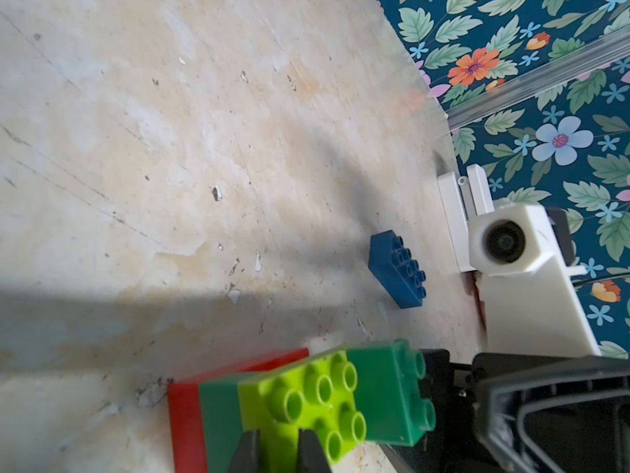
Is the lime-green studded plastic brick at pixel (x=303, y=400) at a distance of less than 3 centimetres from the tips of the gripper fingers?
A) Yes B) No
A)
